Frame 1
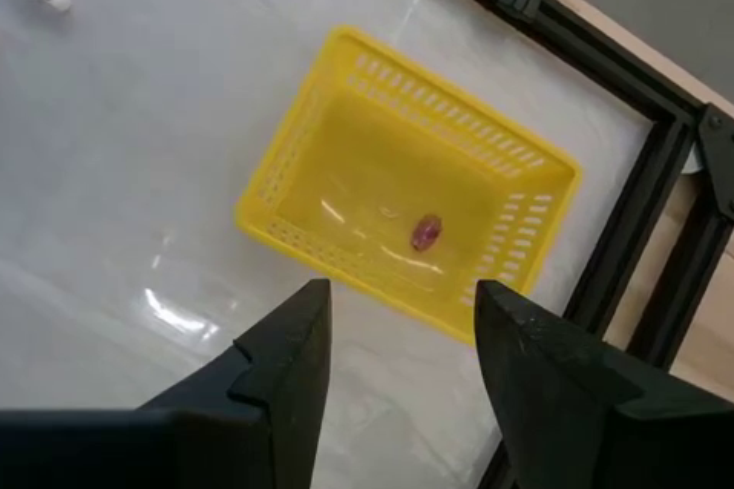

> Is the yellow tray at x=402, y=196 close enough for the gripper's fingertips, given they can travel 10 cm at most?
no
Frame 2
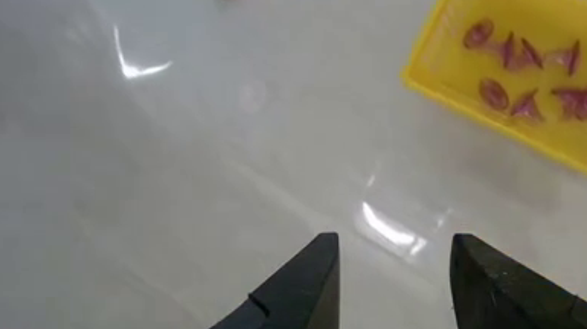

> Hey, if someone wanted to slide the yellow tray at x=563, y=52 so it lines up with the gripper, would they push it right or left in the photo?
left
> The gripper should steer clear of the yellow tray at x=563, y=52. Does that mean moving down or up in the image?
down
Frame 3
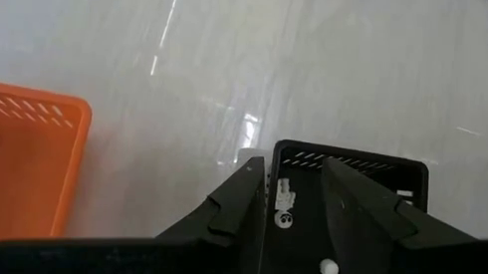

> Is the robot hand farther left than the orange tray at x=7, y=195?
no
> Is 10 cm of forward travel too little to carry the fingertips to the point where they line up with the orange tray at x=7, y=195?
no
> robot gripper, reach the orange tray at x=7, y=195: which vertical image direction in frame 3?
down
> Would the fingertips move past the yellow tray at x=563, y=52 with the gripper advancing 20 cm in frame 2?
no
